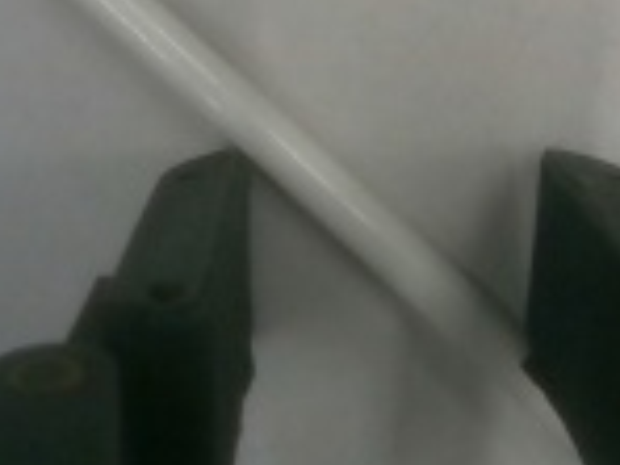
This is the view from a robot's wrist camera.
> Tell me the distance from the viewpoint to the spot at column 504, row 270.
Roughly 111 mm
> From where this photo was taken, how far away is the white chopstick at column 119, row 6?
Roughly 101 mm
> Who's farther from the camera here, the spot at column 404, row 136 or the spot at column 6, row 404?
The spot at column 404, row 136
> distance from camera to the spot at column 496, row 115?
Roughly 106 mm
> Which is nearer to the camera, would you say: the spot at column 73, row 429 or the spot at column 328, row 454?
The spot at column 73, row 429
